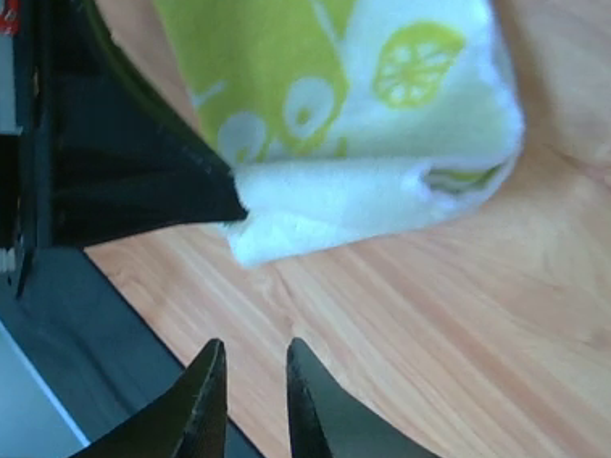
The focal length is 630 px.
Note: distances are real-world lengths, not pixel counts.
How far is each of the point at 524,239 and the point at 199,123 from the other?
153 mm

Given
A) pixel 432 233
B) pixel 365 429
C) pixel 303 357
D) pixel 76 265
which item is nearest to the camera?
pixel 365 429

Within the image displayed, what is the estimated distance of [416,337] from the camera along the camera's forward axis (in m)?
0.240

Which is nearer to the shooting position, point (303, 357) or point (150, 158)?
point (303, 357)

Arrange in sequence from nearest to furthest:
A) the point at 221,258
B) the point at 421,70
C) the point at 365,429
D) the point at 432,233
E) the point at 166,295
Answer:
the point at 365,429 < the point at 421,70 < the point at 432,233 < the point at 221,258 < the point at 166,295

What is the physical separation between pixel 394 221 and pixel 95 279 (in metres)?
0.217

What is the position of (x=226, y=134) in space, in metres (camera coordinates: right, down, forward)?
(-0.033, -0.039, 0.260)

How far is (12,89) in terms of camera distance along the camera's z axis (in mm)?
165

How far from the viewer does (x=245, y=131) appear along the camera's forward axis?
254mm

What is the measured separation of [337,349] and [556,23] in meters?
0.146

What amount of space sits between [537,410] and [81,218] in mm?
173

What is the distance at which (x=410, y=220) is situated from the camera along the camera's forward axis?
21.2 centimetres

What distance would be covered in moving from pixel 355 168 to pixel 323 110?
2.8cm

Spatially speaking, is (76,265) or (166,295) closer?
(166,295)

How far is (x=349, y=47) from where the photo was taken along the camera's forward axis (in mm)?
220

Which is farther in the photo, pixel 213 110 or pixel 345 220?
pixel 213 110

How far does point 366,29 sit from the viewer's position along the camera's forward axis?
0.215 metres

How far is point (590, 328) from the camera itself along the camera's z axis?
20.1 centimetres

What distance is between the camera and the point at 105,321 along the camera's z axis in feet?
1.198

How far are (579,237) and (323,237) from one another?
0.282 ft

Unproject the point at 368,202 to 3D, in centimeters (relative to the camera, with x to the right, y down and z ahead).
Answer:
(2.1, -0.9, 21.4)

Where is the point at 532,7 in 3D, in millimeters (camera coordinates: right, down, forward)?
(67, -66, 195)

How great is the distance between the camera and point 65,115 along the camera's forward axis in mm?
192
